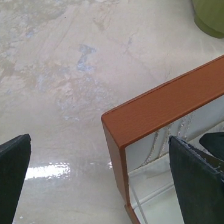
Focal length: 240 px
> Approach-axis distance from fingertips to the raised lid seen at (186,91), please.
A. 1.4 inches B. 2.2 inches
A. 1.4 inches
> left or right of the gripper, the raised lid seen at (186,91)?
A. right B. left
A. right
